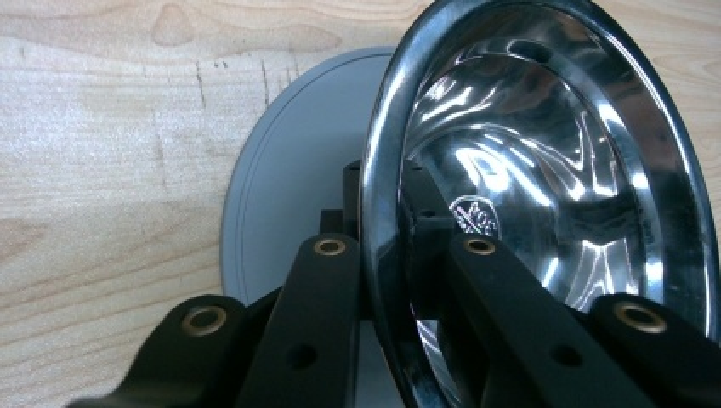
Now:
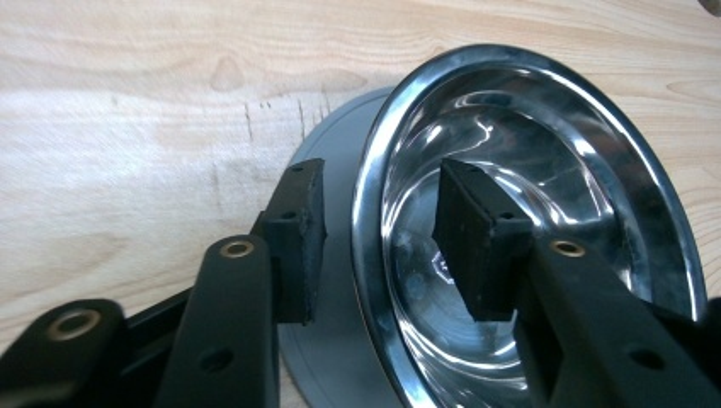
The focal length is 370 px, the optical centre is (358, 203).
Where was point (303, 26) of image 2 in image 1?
out of view
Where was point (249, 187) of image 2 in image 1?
[201, 163]
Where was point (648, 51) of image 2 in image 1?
[637, 22]
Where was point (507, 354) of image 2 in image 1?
hidden
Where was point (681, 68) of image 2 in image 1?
[667, 41]
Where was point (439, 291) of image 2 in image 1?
hidden
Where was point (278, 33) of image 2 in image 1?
out of view
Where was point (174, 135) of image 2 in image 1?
[105, 98]
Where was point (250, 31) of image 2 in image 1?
out of view
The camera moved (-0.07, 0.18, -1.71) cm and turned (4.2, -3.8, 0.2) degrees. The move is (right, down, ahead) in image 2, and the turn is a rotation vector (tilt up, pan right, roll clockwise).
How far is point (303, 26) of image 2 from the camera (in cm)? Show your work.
Same point in image 1: out of view, so can't triangulate
Estimated depth ≈ 15.9 cm
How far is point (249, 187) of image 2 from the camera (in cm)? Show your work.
Same point in image 1: (201, 163)
Lens distortion: small
Corrected for the turn = (201, 163) rotated by (-4.2, 3.8, -0.2) degrees = (230, 191)
Shift in x = 230 - 249 = -19 px
Pixels from centre = 230 - 358 = -128 px
Depth = (focal length * move right - pixels from centre * move ahead) / shift = (370 * (-0.07) - (-128) * (-1.71)) / (-19) = (-25.9 - 218.88) / (-19) = -244.78 / (-19) = 12.9 cm
